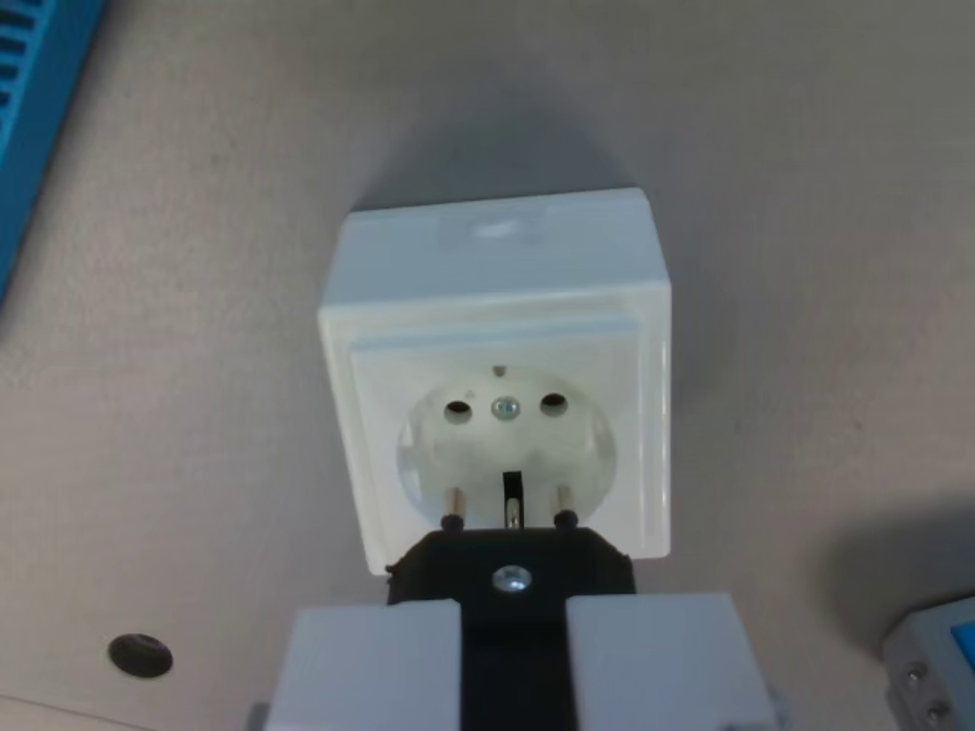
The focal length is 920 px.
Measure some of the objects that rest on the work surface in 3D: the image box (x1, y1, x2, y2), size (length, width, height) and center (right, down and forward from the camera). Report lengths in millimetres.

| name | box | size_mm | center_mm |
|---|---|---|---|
| white power socket | [318, 189, 670, 574] | [59, 57, 51] | [4, 1, 186] |

